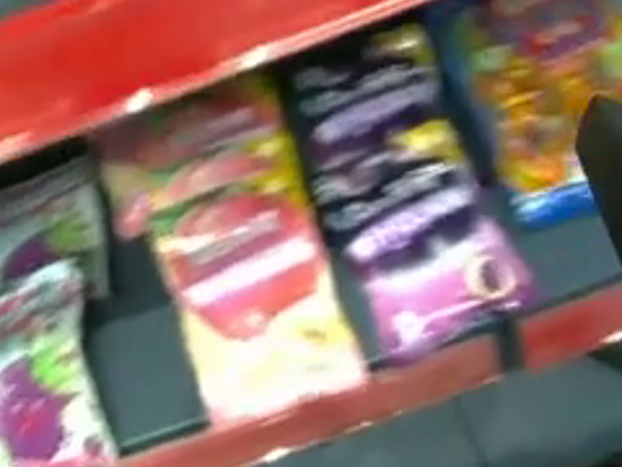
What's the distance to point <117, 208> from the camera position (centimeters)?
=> 66.0
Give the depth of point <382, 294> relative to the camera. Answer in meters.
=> 0.603
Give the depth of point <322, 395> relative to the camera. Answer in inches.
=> 23.4
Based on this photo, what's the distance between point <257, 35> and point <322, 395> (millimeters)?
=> 383
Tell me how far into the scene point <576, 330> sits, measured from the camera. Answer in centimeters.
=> 61.5
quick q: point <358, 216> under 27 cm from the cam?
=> no
